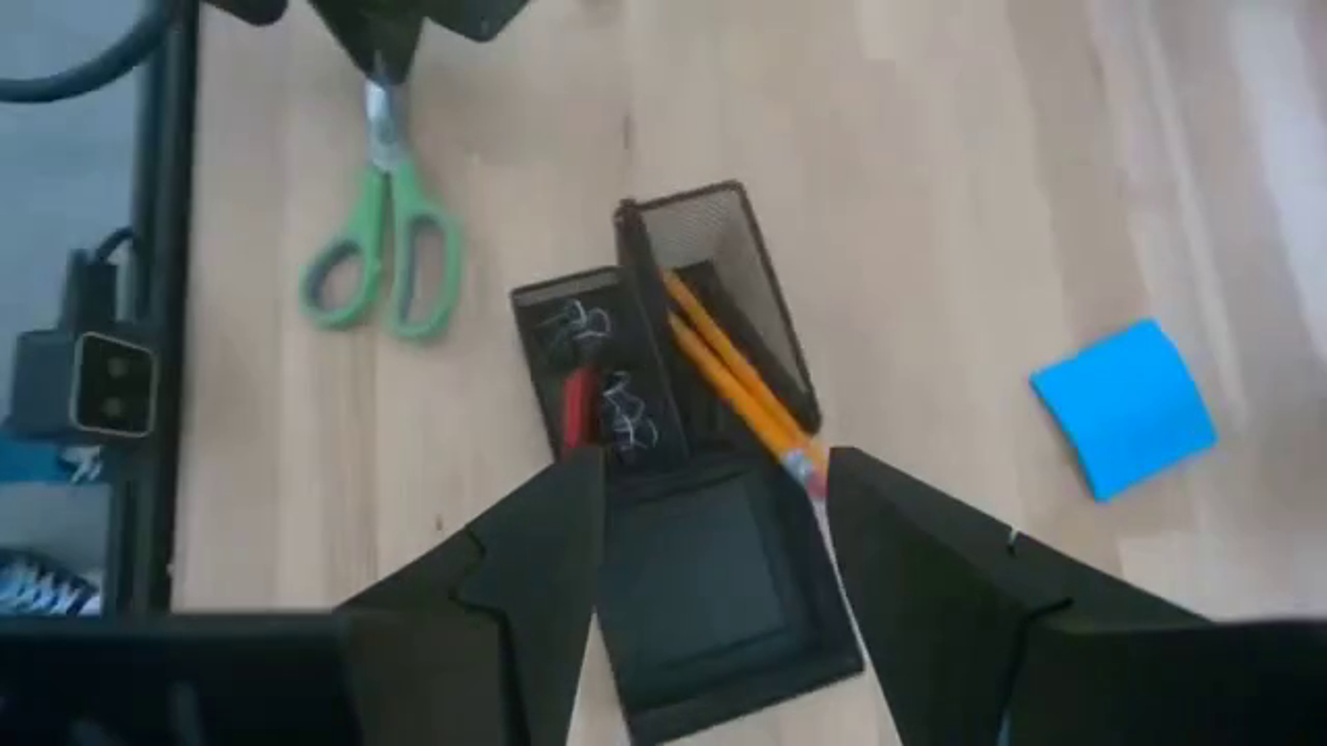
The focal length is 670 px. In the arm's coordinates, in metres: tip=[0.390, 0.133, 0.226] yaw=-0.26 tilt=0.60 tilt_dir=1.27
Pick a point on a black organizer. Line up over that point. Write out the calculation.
Black organizer: pixel (726, 624)
Spot straight below the gripper: (670, 520)
Error right in the image ≈ 0.028 m
Error up in the image ≈ -0.050 m
Image right, in the arm's axes = (cos(yaw), sin(yaw)) = (cos(-0.26), sin(-0.26)) = (0.966, -0.257)
Image up, in the arm's axes = (-sin(yaw), cos(yaw)) = (0.257, 0.966)
Move = error right * image right + error up * image up = 0.028 * (0.966, -0.257) + (-0.050) * (0.257, 0.966) = (0.014, -0.055) m
New position = tip + move = (0.390, 0.133) + (0.014, -0.055) = (0.404, 0.078) m
Distance to move = sqrt(0.014^2 + (-0.055)^2) = 0.057 m
Already lined up (within 0.02 m)? 0.057 >= 0.02, so no
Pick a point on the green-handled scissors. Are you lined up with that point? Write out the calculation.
Green-handled scissors: pixel (388, 175)
Spot straight below the gripper: (670, 520)
Error right in the image ≈ -0.154 m
Error up in the image ≈ 0.183 m
Image right, in the arm's axes = (cos(yaw), sin(yaw)) = (cos(-0.26), sin(-0.26)) = (0.966, -0.257)
Image up, in the arm's axes = (-sin(yaw), cos(yaw)) = (0.257, 0.966)
Move = error right * image right + error up * image up = -0.154 * (0.966, -0.257) + 0.183 * (0.257, 0.966) = (-0.102, 0.216) m
New position = tip + move = (0.390, 0.133) + (-0.102, 0.216) = (0.288, 0.349) m
Distance to move = sqrt((-0.102)^2 + 0.216^2) = 0.239 m
Lined up (within 0.02 m)? 0.239 >= 0.02, so no
